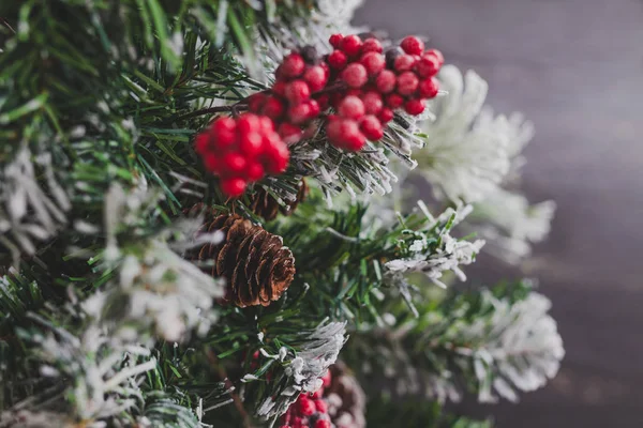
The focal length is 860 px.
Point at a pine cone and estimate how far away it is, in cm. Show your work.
Location: (245, 259)
Endpoints: (193, 207), (281, 293)
Size in pixels = sqrt((281 - 193)^2 + (293 - 207)^2) = 123 px
Actual size ≈ 5.2 cm
Distance from the camera = focal length * actual size / size in pixels = 860 * 5.2 / 123 = 36.4 cm
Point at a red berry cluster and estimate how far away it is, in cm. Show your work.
Location: (377, 86)
Endpoints: (326, 130), (423, 46)
Size in pixels = sqrt((423 - 326)^2 + (130 - 46)^2) = 128 px
Actual size ≈ 4.8 cm
Distance from the camera = focal length * actual size / size in pixels = 860 * 4.8 / 128 = 32.2 cm
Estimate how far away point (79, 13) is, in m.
0.305
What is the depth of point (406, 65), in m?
0.323
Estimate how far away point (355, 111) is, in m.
0.315
